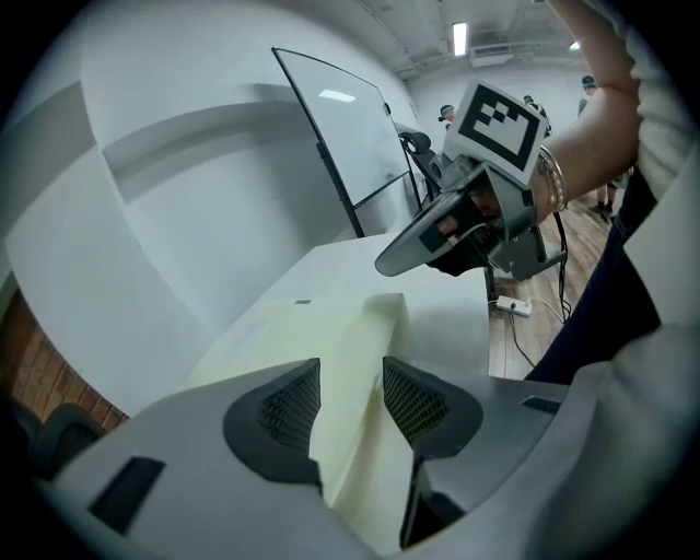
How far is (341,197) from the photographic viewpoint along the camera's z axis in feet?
2.24

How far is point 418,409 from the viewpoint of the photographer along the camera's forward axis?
0.221 ft

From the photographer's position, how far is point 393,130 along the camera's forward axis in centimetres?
116.1

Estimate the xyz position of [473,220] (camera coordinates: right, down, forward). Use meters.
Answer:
(0.096, -0.045, 0.109)

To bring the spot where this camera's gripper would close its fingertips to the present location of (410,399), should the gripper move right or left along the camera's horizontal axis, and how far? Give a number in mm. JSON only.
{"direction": "right", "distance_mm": 24}

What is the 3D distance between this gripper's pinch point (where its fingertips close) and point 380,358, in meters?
0.03

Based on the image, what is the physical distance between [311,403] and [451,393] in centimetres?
8.7

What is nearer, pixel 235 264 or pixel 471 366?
pixel 471 366

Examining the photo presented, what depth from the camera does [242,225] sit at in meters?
0.62

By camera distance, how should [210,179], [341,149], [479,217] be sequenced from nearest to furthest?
[479,217], [210,179], [341,149]

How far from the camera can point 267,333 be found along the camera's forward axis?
0.23 metres

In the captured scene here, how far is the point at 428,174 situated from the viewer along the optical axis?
78.2 centimetres

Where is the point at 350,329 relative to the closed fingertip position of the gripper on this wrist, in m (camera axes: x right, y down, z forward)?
(-0.009, 0.002, 0.060)

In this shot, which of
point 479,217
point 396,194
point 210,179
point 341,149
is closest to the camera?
point 479,217

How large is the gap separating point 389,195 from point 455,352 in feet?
6.19

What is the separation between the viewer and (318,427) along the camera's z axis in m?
0.09

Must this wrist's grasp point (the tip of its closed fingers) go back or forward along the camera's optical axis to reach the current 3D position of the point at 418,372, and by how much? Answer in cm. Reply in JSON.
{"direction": "back", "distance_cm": 3.2}

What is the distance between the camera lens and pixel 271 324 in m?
0.24

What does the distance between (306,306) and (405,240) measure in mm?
172

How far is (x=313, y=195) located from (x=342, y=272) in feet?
2.36

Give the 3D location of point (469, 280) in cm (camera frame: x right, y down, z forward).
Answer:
(18.9, 0.5, 23.1)

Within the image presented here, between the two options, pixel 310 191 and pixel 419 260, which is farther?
pixel 310 191

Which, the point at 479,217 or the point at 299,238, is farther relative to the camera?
the point at 299,238

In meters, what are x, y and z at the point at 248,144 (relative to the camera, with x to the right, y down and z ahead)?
(-0.490, -0.635, 0.583)

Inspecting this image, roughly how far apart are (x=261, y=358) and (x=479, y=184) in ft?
0.92

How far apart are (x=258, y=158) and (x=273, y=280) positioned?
2.010 feet

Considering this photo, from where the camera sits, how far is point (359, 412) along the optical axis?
3.80 inches
